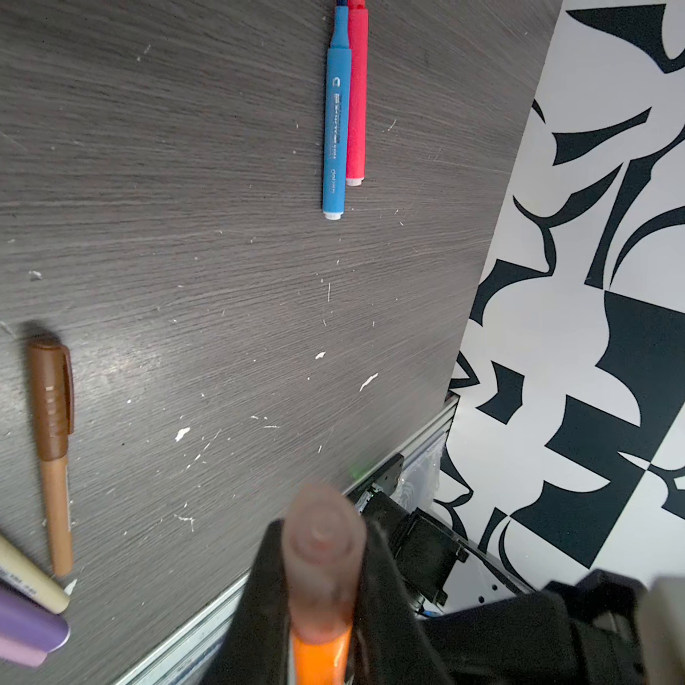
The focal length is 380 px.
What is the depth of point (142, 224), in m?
0.19
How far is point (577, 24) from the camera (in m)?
0.52
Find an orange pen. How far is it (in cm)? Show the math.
Pixel: (325, 562)
Endpoints: (286, 581), (356, 590)
Span in the image = √((356 - 286)² + (590 - 581)²) = 71 px
Actual span ≈ 1.3 cm
Depth = focal length × actual span / span in the image = 380 × 1.3 / 71 = 7.0 cm
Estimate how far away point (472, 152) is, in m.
0.43
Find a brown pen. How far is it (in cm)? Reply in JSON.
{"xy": [48, 355], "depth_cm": 16.8}
